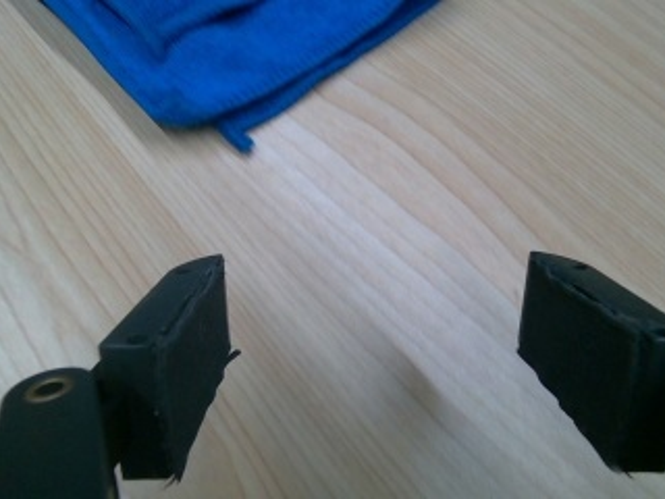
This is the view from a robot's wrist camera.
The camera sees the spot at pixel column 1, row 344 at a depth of 0.11 m.
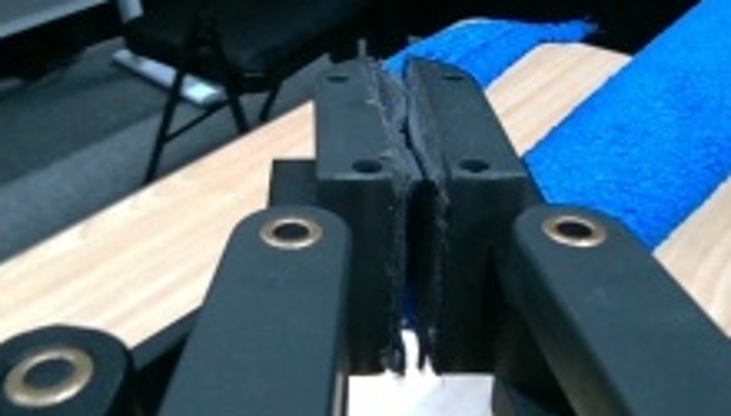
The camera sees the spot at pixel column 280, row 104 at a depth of 1.92 m.
